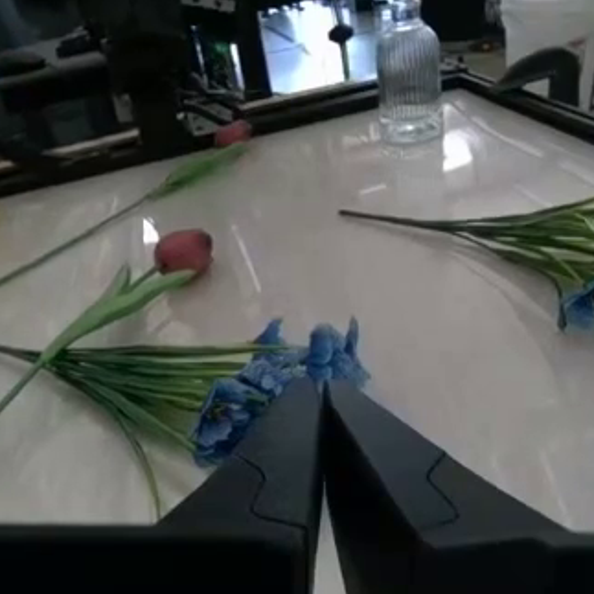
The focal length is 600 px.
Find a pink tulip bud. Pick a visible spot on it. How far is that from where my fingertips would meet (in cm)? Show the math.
Where the fingertips would meet: pixel (323, 403), depth ≈ 10.9 cm
Pink tulip bud: pixel (184, 245), depth ≈ 42.3 cm
Forward = object depth - fingertip depth = 42.3 - 10.9 = 31.4 cm
Right of the fingertips ≈ -6.7 cm
Down from the fingertips ≈ -5.8 cm
Total distance = √(forward² + right² + down²) = √(31.4² + (-6.7)² + (-5.8)²) = 32.6 cm
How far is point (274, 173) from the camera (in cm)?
59.3
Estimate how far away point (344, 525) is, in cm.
8.7
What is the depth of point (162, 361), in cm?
32.1
